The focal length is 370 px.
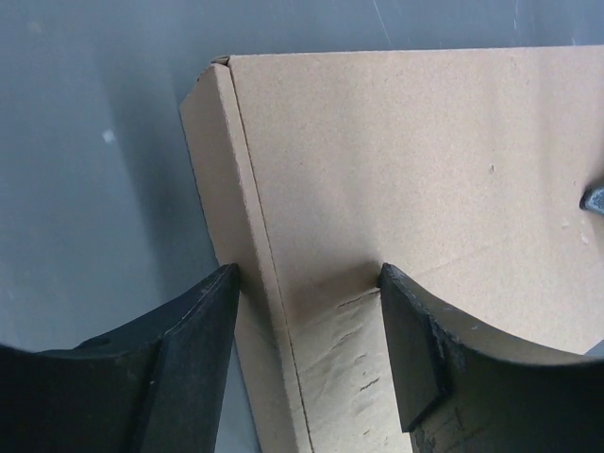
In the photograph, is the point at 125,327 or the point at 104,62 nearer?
the point at 125,327

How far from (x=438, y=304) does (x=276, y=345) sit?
57 mm

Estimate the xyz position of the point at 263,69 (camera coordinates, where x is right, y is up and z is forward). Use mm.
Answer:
(-14, 51, 118)

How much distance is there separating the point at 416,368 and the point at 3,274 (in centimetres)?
14.9

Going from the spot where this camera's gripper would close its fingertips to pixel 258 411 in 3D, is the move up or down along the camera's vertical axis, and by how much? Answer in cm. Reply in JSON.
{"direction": "down", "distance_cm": 6.8}

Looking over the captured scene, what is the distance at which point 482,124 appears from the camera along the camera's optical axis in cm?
17.1

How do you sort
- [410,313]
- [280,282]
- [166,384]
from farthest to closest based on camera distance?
[280,282] > [410,313] > [166,384]

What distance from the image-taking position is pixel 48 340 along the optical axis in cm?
14.3

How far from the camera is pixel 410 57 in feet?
0.484

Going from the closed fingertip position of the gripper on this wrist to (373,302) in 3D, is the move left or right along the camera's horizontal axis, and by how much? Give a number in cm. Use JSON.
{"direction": "right", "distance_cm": 2.5}

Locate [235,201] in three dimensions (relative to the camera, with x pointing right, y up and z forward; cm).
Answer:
(-2.4, 0.9, 12.5)

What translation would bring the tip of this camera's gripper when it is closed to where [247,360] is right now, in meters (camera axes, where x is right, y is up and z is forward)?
(-0.028, -0.041, 0.016)

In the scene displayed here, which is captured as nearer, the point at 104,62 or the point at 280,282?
the point at 280,282

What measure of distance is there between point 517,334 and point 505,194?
0.246 ft

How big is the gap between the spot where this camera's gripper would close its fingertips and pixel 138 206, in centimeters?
7.9

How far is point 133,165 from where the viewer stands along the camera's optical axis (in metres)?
0.155

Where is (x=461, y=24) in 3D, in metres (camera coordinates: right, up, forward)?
(0.104, 0.137, 0.247)

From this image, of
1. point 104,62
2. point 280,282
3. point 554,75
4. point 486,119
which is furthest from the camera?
point 554,75

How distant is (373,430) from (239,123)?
129mm

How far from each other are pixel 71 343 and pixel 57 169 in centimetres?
7.0

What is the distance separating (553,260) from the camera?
20.7 cm

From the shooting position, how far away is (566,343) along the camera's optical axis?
0.720ft

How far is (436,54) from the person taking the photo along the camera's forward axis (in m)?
0.155

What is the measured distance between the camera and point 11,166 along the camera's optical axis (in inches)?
5.33

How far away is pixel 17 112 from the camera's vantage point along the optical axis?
0.444ft

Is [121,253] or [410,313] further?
[121,253]

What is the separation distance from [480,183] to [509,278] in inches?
2.12
